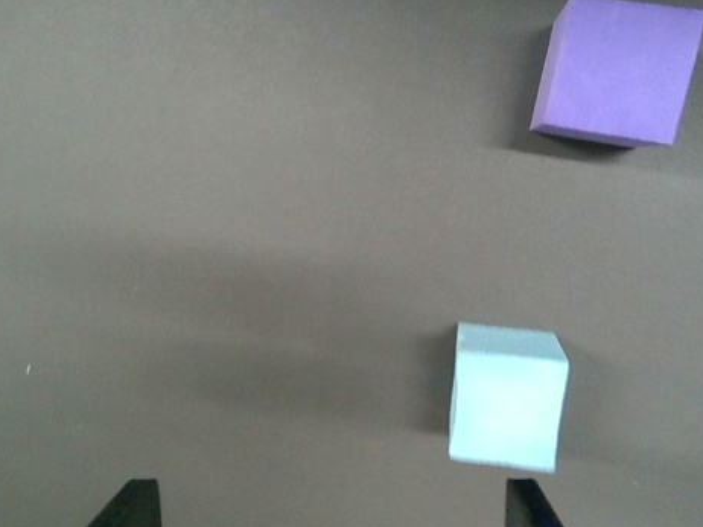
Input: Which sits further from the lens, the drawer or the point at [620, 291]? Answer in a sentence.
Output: I can't tell, because I don't see any drawer.
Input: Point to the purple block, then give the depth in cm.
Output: [620, 69], 28.2 cm
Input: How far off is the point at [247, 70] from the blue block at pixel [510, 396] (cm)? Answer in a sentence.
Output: The segment joining the blue block at pixel [510, 396] and the point at [247, 70] has a length of 25.0 cm.
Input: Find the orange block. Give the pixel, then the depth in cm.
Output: I don't see any orange block in this image.
